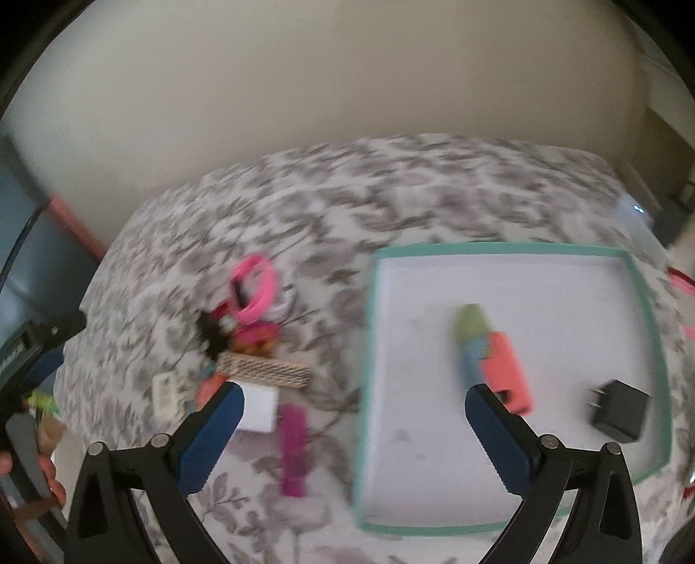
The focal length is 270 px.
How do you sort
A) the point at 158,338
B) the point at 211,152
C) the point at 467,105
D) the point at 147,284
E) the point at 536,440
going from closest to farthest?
the point at 536,440, the point at 158,338, the point at 467,105, the point at 147,284, the point at 211,152

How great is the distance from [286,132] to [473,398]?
567 mm

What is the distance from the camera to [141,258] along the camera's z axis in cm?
44.3

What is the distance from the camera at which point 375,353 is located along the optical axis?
8.40 inches

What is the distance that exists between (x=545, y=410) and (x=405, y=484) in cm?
12.6

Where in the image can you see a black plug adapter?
(619, 410)

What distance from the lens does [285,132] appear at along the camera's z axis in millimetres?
455

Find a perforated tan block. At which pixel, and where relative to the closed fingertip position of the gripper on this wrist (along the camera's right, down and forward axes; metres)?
[267,373], offset (-0.073, 0.022, 0.086)

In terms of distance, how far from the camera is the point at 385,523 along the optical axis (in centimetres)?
15.4

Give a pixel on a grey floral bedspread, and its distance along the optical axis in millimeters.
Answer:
[391, 182], 333 millimeters

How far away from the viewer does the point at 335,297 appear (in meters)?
0.266

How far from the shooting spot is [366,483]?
164 mm

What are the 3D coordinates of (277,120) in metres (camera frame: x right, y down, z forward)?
(-0.153, -0.378, 0.434)

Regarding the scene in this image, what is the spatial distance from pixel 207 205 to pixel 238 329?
34.8 centimetres

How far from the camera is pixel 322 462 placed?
19.1cm

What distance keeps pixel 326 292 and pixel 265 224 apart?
0.163m

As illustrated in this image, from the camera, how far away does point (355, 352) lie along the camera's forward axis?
0.233 metres

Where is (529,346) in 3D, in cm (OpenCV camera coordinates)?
(15.2, 3.5, 19.1)

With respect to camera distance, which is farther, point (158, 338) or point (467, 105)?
point (467, 105)

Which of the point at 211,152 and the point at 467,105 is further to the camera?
the point at 211,152

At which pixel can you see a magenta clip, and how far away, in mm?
(293, 451), 194 mm

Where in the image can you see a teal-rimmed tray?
[647,304]
